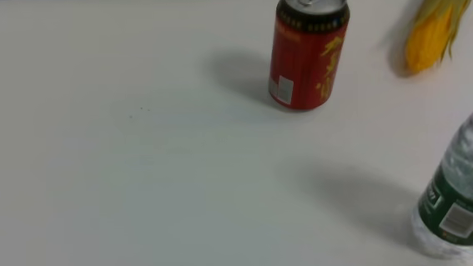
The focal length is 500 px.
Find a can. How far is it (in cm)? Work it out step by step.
Pixel: (308, 45)
Edge pixels: (273, 39), (341, 47)
Span in pixels = sqrt((341 - 273)^2 + (47 - 39)^2) = 68 px
Actual span: about 5.9 cm
Distance from the camera = focal length * actual span / span in pixels = 500 * 5.9 / 68 = 43.4 cm
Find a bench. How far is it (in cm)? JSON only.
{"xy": [123, 187], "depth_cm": 44.0}
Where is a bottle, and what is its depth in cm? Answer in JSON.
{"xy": [450, 207], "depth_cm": 34.9}
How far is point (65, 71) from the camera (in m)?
0.533
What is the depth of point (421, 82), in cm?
53.1
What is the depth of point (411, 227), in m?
0.410
